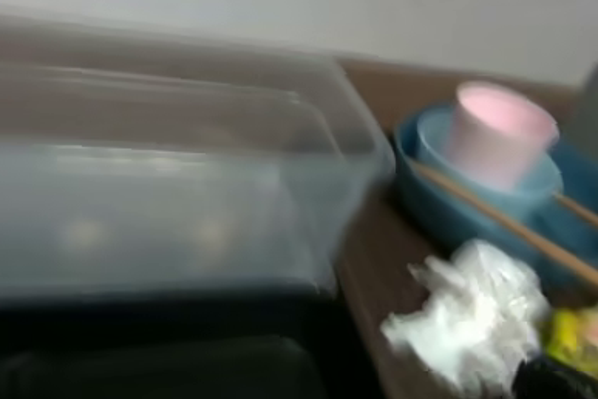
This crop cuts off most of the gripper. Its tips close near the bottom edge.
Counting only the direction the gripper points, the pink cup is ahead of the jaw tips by 10.4 in.
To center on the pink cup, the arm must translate right.
